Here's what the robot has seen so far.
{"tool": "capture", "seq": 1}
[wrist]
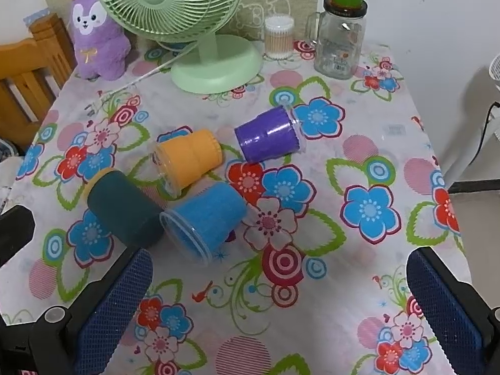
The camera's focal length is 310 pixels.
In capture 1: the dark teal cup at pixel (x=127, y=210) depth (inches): 12.8
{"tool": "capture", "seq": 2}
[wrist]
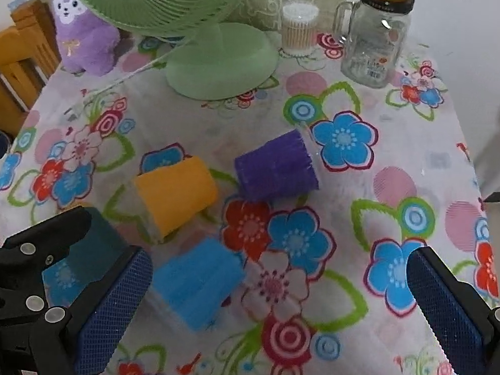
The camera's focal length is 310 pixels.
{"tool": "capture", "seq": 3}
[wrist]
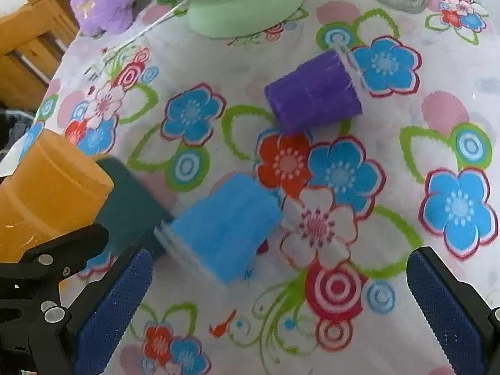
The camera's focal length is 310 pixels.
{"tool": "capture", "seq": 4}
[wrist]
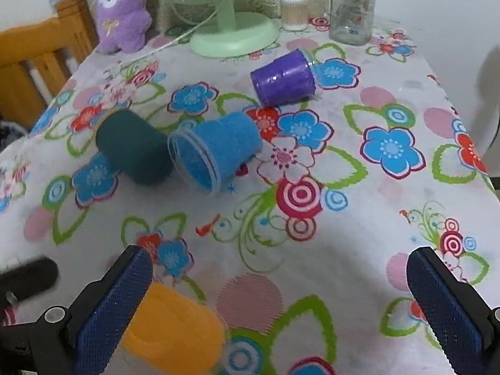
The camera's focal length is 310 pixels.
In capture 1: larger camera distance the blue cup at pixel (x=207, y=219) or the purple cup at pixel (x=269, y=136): purple cup
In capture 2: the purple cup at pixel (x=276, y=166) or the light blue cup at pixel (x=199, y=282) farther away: purple cup
